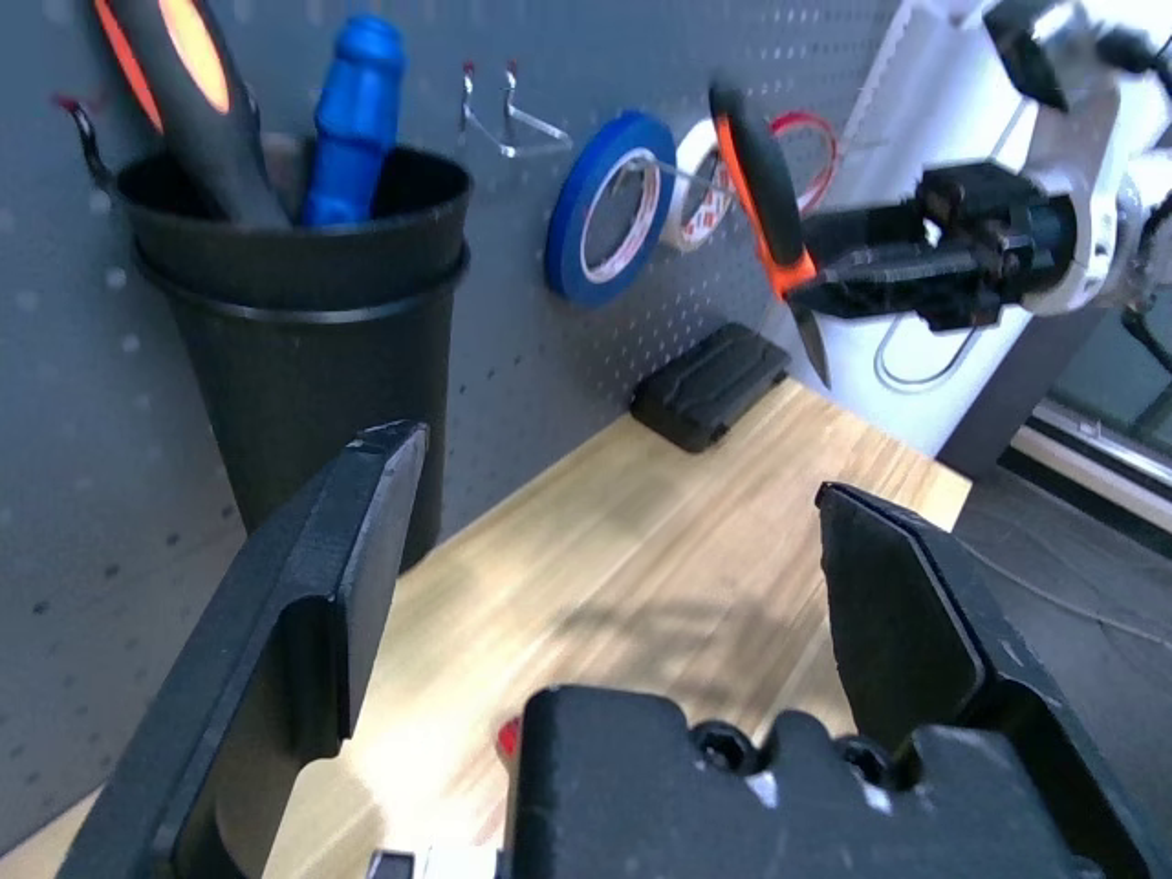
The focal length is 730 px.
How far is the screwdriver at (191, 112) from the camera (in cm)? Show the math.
Actual size: about 2.4 cm
Edges: (156, 129), (245, 88)
Size in the image = sqrt((245 - 156)^2 + (129 - 88)^2) = 98 px
Depth = focal length * actual size / size in the image = 730 * 2.4 / 98 = 17.9 cm
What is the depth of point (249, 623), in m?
0.073
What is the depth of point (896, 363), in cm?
105.2
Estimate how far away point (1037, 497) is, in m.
1.756
